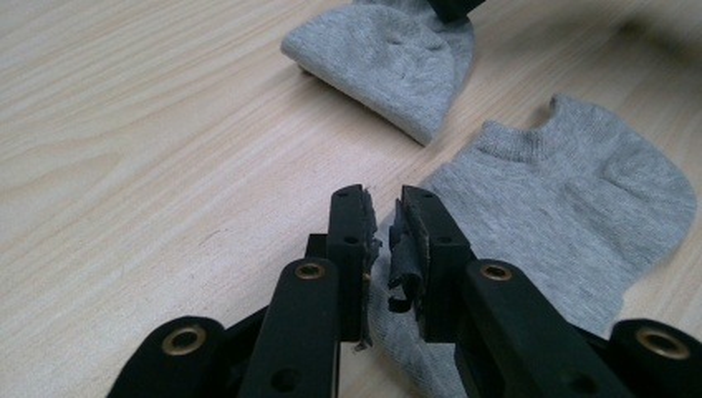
Q: distance between the flat sock @ 572,216 and the folded sock @ 384,57?
About 10.7 cm.
Q: distance between point 358,146 and point 110,42?
About 14.9 cm.
Q: distance between point 151,123 and point 72,378?
About 10.5 cm.
Q: distance between point 681,145 and point 164,261?
About 23.0 cm.
Depth to point 72,378, please.
About 11.1 cm.
Which is closer to where the photo was taken from, the folded sock @ 384,57 or point 164,261?
Point 164,261.
Would you say point 110,42 or the flat sock @ 572,216 is farther from the camera?
Point 110,42.
